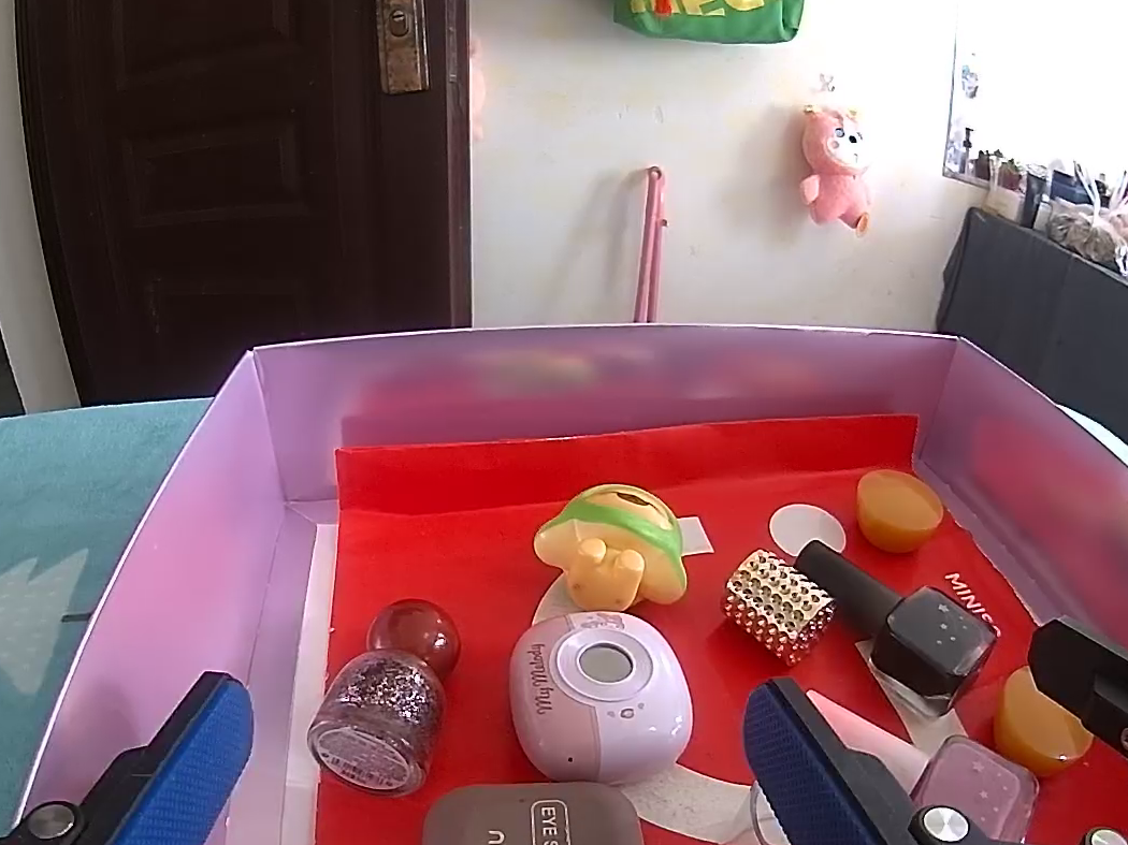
Quick check: the glitter bottle @ (377, 724) wider than 4 centimetres?
A: No B: Yes
Answer: A: No
Let me check the distance from the lilac cardboard box @ (210, 587) to the green-yellow toy @ (616, 544).
A: 5.5 centimetres B: 11.3 centimetres
Answer: B: 11.3 centimetres
